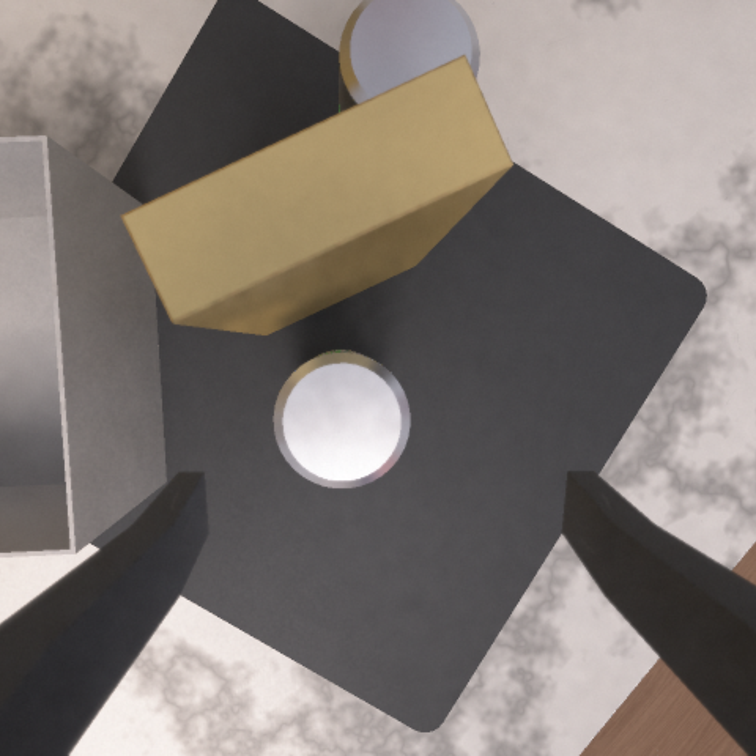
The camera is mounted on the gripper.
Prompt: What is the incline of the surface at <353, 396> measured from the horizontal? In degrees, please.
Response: about 0°

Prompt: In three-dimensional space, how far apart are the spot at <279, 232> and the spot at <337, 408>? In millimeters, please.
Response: about 88mm

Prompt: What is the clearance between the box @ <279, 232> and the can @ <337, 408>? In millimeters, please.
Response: about 24mm

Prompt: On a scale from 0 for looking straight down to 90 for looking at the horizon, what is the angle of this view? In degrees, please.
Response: about 5°

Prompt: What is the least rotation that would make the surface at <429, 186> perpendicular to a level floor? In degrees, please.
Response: about 90°

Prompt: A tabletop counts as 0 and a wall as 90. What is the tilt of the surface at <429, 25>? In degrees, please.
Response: about 0°

